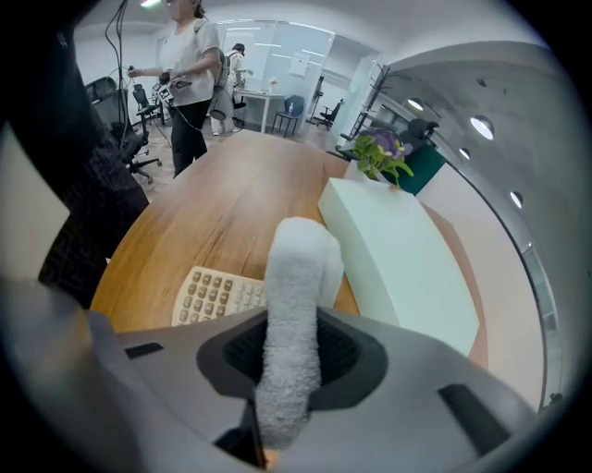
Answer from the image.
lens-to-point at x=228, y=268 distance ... 145 millimetres.
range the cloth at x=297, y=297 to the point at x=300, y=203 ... 176 millimetres.
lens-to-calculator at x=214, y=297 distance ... 114 millimetres.
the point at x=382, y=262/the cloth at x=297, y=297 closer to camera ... The cloth at x=297, y=297.
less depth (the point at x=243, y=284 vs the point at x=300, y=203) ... The point at x=243, y=284.
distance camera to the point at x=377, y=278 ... 131 millimetres.
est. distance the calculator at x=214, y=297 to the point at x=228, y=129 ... 2794 millimetres.
